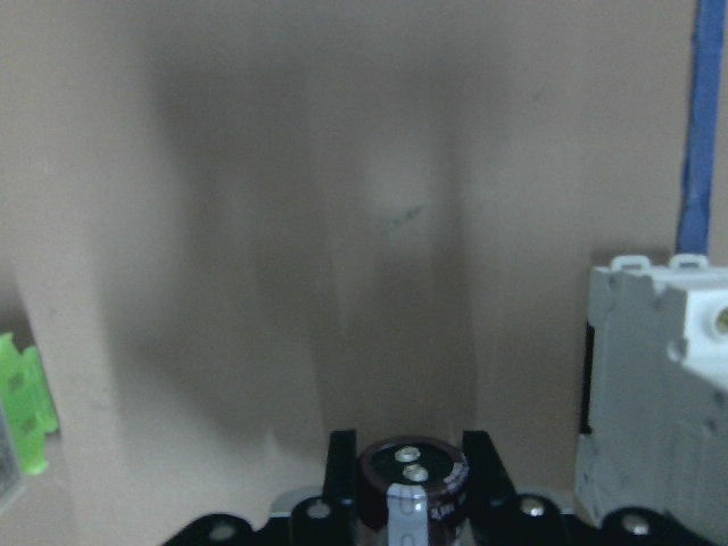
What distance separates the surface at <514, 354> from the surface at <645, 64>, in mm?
91 mm
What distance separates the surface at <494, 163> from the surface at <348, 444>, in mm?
90 mm
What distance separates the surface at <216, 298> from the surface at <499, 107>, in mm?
96 mm
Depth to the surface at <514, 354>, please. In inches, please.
6 in
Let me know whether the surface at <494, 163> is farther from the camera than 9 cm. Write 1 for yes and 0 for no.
1
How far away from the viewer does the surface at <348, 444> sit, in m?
0.15 m
